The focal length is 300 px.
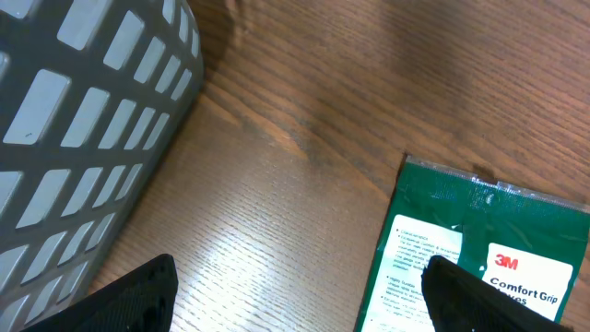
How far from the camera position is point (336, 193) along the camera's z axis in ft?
0.761

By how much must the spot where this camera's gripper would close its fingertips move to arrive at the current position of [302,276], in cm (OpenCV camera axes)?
(0.5, 5.1, 13.6)

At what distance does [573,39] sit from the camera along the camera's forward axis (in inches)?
8.92

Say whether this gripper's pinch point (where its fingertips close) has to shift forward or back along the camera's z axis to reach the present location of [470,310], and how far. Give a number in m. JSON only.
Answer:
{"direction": "back", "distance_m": 0.024}

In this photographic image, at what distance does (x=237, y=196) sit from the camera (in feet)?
0.772

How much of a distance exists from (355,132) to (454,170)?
3.17 inches

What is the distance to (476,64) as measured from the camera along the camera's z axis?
0.753 ft

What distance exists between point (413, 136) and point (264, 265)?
15.3cm

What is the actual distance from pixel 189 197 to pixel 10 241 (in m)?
0.125

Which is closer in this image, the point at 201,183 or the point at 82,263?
the point at 82,263

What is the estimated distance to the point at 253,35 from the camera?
238 mm

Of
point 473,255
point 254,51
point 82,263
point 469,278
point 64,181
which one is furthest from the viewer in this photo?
point 254,51

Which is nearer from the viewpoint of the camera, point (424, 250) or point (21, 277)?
point (21, 277)

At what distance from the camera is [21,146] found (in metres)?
0.098

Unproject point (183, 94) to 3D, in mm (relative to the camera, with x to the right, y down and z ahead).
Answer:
(-76, -48, 199)

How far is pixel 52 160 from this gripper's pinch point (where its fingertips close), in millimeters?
102

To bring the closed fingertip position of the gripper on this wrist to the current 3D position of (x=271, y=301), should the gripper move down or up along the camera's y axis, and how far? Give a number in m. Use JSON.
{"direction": "down", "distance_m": 0.071}

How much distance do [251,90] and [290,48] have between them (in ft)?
0.151

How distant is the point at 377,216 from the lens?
0.230 m

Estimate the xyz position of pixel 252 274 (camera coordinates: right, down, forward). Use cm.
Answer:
(-3.6, 8.4, 23.3)

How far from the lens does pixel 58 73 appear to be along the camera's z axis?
98 mm

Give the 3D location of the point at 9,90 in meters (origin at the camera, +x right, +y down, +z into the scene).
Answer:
(-0.084, -0.022, 0.086)

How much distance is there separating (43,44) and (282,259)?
191mm

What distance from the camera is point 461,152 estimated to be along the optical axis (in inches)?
8.99

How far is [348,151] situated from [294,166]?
0.043 metres

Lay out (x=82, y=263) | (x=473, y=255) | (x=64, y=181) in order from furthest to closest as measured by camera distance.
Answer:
(x=473, y=255) → (x=82, y=263) → (x=64, y=181)

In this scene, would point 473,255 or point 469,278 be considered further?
point 473,255
